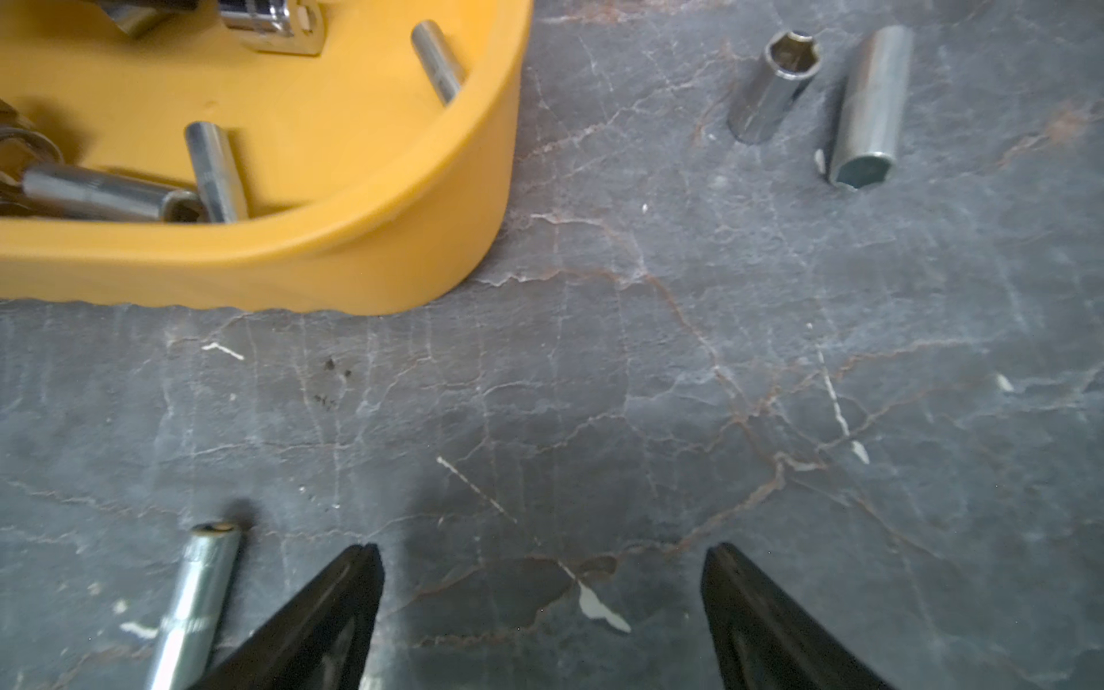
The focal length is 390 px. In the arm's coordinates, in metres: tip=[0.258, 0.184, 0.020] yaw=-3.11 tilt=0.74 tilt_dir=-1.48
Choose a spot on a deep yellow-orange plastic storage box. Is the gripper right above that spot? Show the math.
Deep yellow-orange plastic storage box: at (358, 113)
Going straight down, the gripper lands at: (545, 552)
Offset right in the picture ~ -0.067 m
Offset up in the picture ~ 0.133 m
Picture right, in the arm's axes = (cos(yaw), sin(yaw)) = (cos(-3.11), sin(-3.11)) = (-1.000, -0.032)
Picture up, in the arm's axes = (-sin(yaw), cos(yaw)) = (0.032, -1.000)
Move = offset right * picture right + offset up * picture up = -0.067 * (-1.000, -0.032) + 0.133 * (0.032, -1.000) = (0.071, -0.131) m
Goal = tip + move = (0.258, 0.184) + (0.071, -0.131) = (0.329, 0.053) m
Length of the move = sqrt(0.071**2 + (-0.131)**2) = 0.149 m
Lined up (within 0.02 m)? 0.149 >= 0.02, so no
